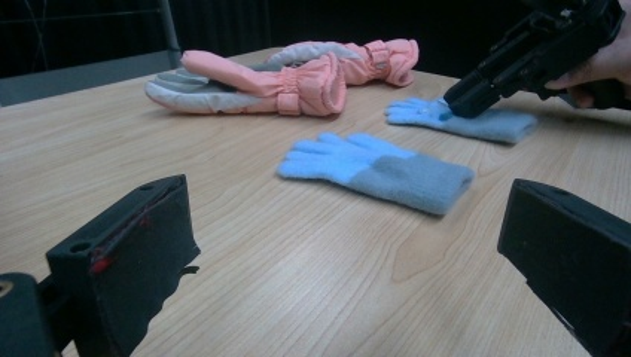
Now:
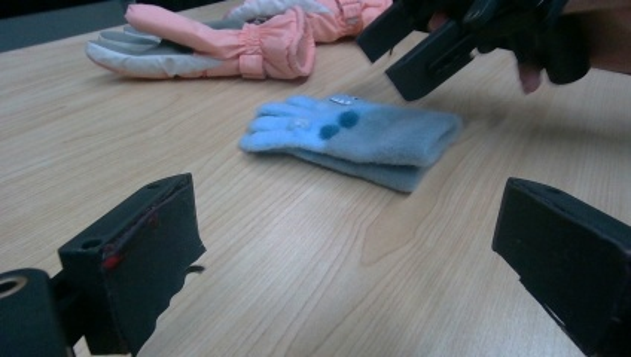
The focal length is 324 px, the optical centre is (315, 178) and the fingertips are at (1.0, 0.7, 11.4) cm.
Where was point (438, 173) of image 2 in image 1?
[468, 200]
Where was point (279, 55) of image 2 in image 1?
[314, 94]
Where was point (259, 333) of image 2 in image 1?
[295, 338]
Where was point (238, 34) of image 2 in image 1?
[277, 76]
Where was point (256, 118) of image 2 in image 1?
[293, 147]
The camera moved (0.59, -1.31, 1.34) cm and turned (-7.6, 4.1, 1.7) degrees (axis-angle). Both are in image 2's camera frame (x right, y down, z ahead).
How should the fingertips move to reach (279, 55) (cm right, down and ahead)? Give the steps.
In image 1: (314, 94)
Lens distortion: small
With the camera's turn undone = (314, 94) rotated by (7.6, -4.1, -1.7) degrees = (287, 46)
Shift in y = 46 - 55 = -9 px, too small to triangulate
Depth by eye ~ 28.3 cm
Right of the camera = (x - centre x) * depth / focal length = (279 - 315) * 28.3 / 324 = -3.1 cm
Down from the camera = (y - centre y) * depth / focal length = (55 - 178) * 28.3 / 324 = -10.7 cm
From the fingertips = (right, down, depth) - fingertips = (-3.1, -10.7, 28.3) - (1.0, 0.7, 11.4) = (-4.1, -11.4, 16.9) cm
Between the fingers? no
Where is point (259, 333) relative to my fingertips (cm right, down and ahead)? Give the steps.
In image 1: (295, 338)
Lens distortion: small
With the camera's turn undone = (295, 338) rotated by (7.6, -4.1, -1.7) degrees = (277, 289)
Shift in y = 289 - 333 = -44 px
Pixels from centre = 289 - 178 = 111 px
Depth = (focal length * move down - pixels from centre * move ahead) / shift = (324 * (-1.31) - 111 * 1.34) / (-44) = (-424.44 - 148.74) / (-44) = -573.18 / (-44) = 13.0 cm
Right of the camera = (x - centre x) * depth / focal length = (259 - 315) * 13.0 / 324 = -2.2 cm
Down from the camera = (y - centre y) * depth / focal length = (333 - 178) * 13.0 / 324 = 6.2 cm
From the fingertips = (right, down, depth) - fingertips = (-2.2, 6.2, 13.0) - (1.0, 0.7, 11.4) = (-3.2, 5.5, 1.6) cm
Between the fingers? no
